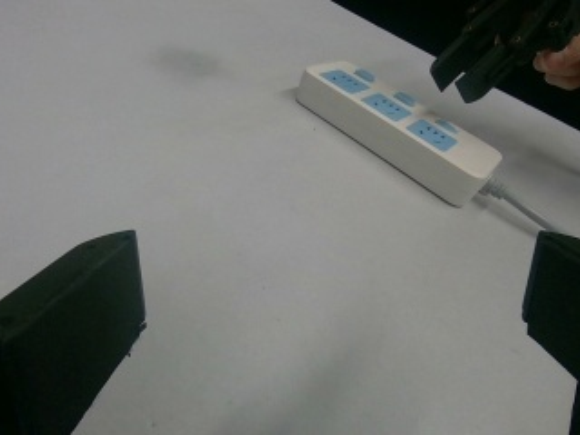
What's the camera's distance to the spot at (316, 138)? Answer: 30.1 cm.
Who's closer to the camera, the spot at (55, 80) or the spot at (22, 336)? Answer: The spot at (22, 336).
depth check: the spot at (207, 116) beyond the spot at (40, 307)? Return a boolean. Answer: True
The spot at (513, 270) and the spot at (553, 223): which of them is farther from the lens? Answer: The spot at (553, 223).
